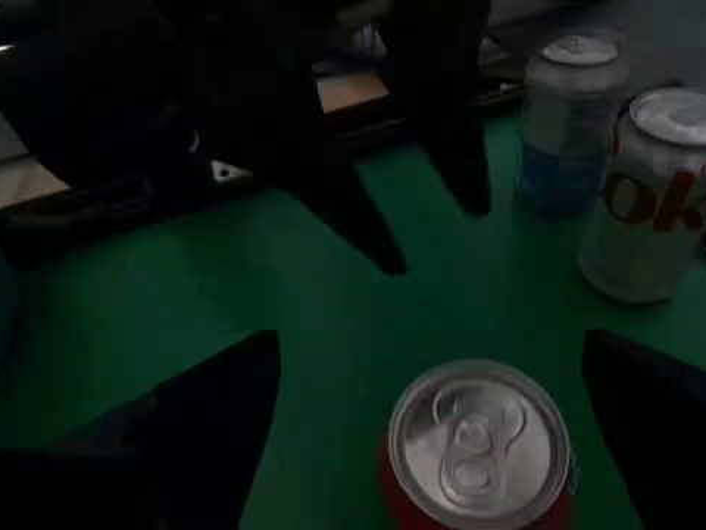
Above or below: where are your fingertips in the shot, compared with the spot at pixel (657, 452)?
Above
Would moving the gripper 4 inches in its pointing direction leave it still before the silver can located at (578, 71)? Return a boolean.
True
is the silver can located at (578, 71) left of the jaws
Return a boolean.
False
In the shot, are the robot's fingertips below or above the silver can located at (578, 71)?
Below
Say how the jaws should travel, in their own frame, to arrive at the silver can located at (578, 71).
Right: 5.0 inches, up: 2.6 inches, forward: 9.6 inches
